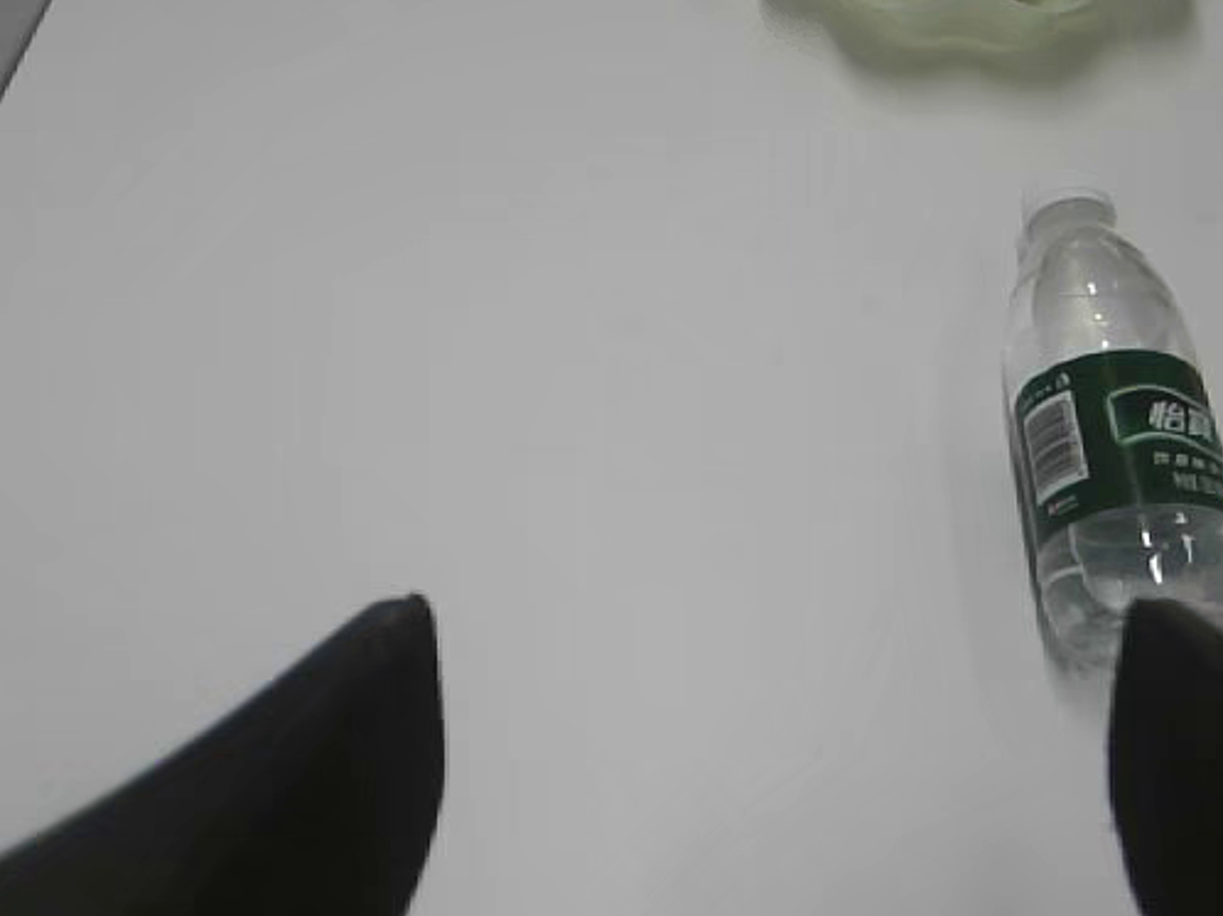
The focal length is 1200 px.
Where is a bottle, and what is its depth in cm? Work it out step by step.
Position in the image: (1118, 455)
Endpoints: (1013, 439), (1204, 395)
Size in the image = √((1204 - 1013)² + (439 - 395)²) = 196 px
Real size ≈ 5.8 cm
Depth = focal length × real size / size in the image = 1200 × 5.8 / 196 = 35.5 cm
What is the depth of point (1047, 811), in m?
0.341
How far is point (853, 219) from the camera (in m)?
0.481
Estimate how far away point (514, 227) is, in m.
0.481
